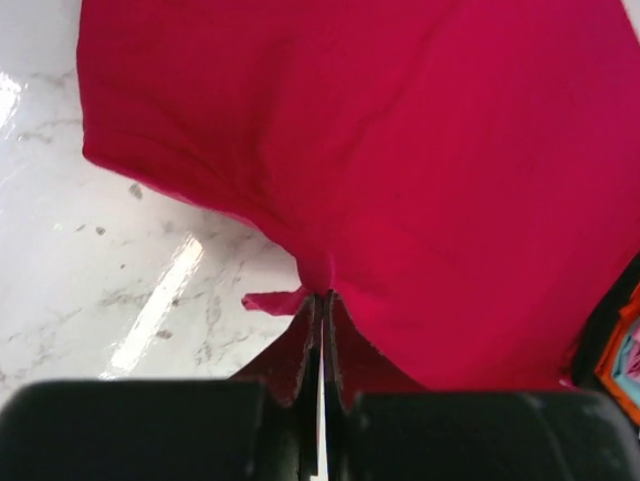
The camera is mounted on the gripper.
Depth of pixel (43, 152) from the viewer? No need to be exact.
around 254 mm
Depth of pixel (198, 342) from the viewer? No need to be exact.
around 324 mm
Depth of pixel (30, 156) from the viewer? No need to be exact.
around 252 mm
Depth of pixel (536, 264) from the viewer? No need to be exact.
around 479 mm
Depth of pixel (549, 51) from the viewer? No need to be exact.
around 414 mm
